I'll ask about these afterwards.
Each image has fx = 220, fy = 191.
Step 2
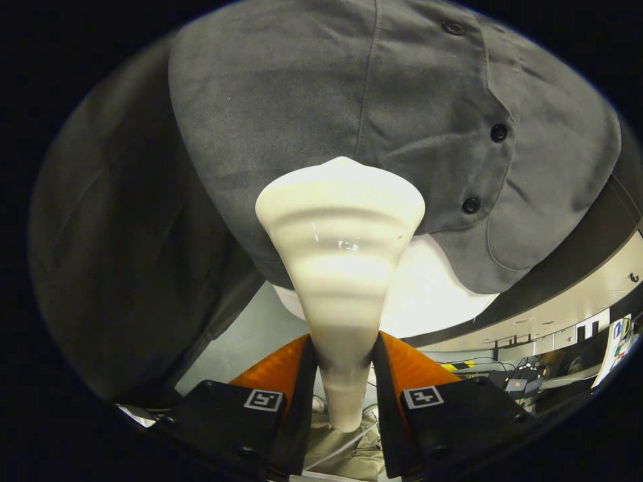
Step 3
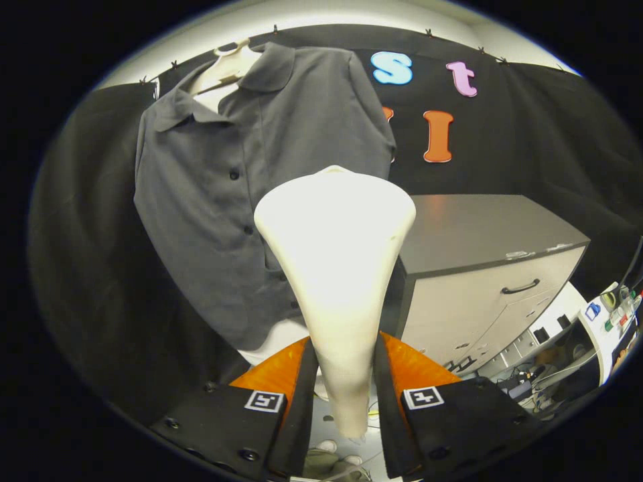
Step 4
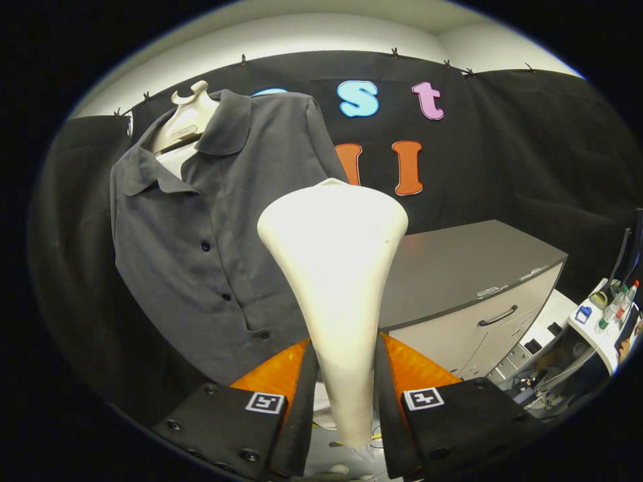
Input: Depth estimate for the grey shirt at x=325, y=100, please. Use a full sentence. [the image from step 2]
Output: The grey shirt at x=325, y=100 has a depth from the camera of 4.2 inches.
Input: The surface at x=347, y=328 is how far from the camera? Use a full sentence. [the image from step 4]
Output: The distance from the camera to the surface at x=347, y=328 is 4.4 inches.
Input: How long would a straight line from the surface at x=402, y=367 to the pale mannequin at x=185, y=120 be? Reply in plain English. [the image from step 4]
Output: Straight-line distance, the surface at x=402, y=367 to the pale mannequin at x=185, y=120: 16.1 inches.
